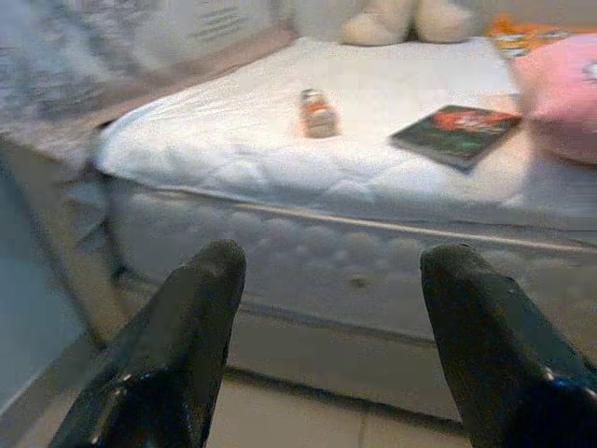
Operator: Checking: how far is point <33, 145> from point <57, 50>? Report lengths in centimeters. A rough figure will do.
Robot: 23
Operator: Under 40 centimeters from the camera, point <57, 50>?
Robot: no
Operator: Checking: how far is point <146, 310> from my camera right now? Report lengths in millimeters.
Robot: 68
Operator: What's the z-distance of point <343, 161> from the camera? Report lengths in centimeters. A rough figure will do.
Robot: 62
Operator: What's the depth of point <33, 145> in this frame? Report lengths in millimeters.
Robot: 598
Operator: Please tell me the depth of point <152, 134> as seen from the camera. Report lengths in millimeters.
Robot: 735
